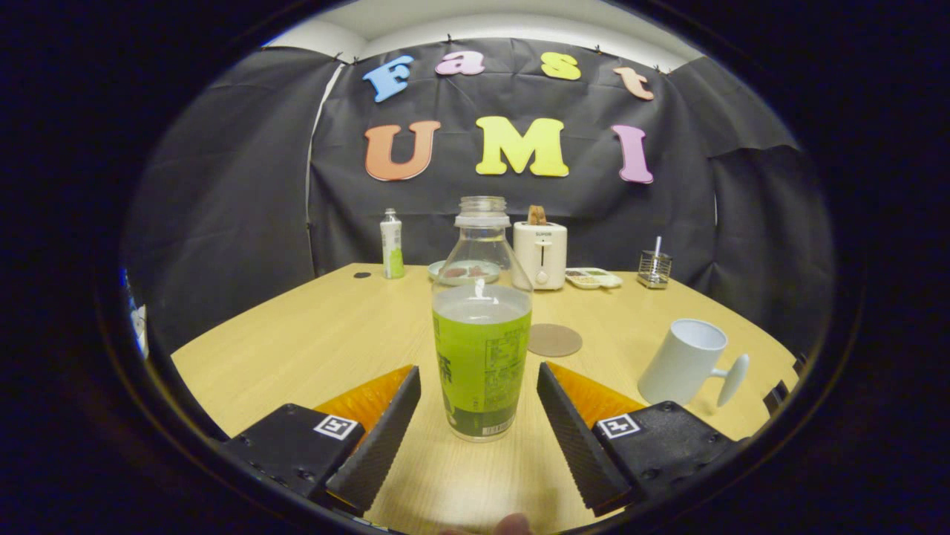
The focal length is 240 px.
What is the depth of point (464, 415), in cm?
13.5
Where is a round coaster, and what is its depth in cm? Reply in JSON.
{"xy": [552, 339], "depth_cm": 31.9}
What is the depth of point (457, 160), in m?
0.749
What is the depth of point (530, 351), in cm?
29.1
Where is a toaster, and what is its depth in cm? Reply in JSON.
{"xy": [539, 238], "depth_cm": 50.1}
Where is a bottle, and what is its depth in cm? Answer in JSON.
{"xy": [483, 288], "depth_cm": 12.1}
